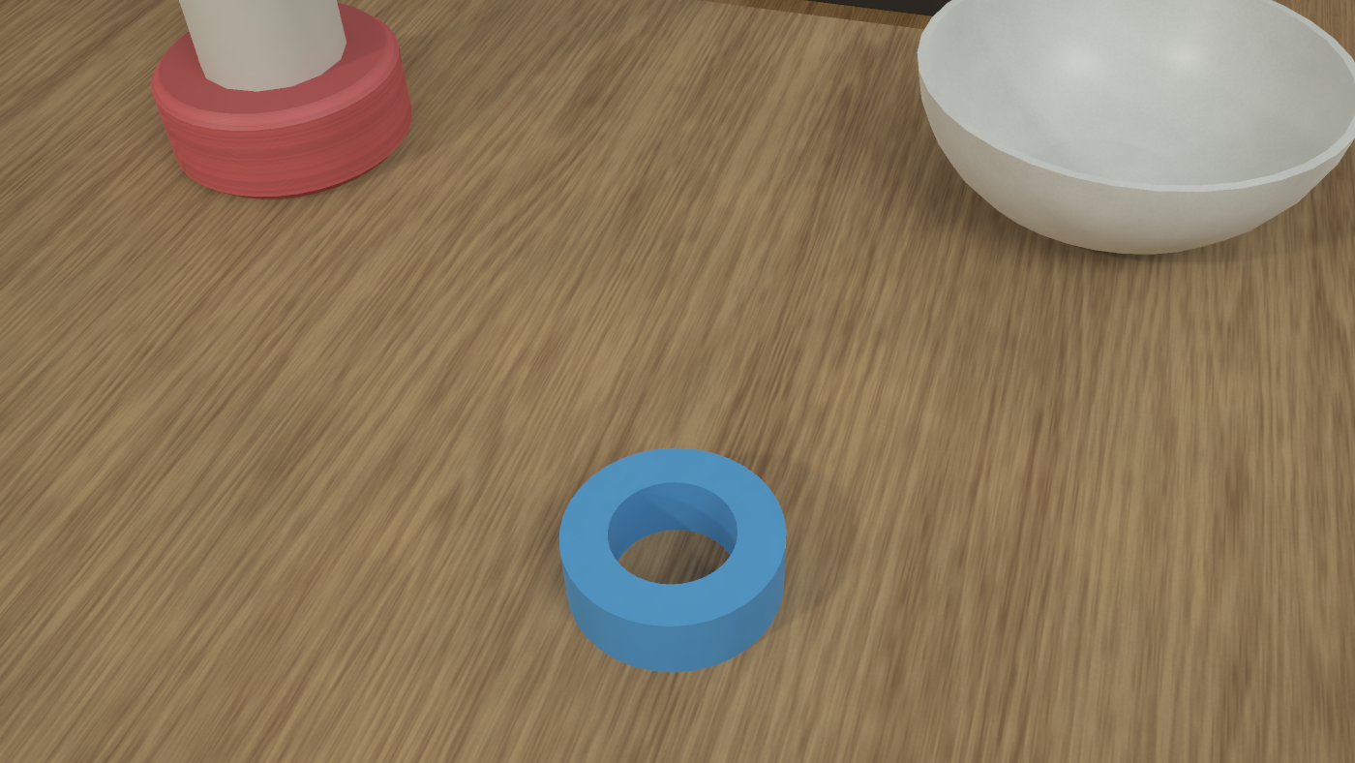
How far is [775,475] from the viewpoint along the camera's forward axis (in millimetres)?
350

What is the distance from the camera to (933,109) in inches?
15.62

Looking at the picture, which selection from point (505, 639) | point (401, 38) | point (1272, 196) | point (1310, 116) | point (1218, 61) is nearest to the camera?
point (505, 639)

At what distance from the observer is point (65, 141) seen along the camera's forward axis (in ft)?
1.58

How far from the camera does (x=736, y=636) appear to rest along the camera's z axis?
0.994 feet

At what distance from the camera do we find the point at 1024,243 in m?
0.42

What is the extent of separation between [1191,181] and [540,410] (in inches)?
9.33

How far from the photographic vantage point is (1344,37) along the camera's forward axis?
1.79 metres

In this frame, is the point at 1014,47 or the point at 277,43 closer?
the point at 277,43

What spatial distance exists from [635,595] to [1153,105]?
0.28 metres

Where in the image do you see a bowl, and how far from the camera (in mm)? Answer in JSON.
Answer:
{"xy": [1136, 114], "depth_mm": 457}

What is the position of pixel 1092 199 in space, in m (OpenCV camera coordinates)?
(0.119, -0.052, 0.365)

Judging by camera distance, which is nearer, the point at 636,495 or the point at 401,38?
the point at 636,495

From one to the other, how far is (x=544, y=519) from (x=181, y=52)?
0.787ft

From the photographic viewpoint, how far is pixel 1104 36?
0.46 metres

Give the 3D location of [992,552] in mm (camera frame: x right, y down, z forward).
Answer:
(81, 44, 329)

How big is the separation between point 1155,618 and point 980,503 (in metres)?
0.05

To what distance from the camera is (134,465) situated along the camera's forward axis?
36.0 cm
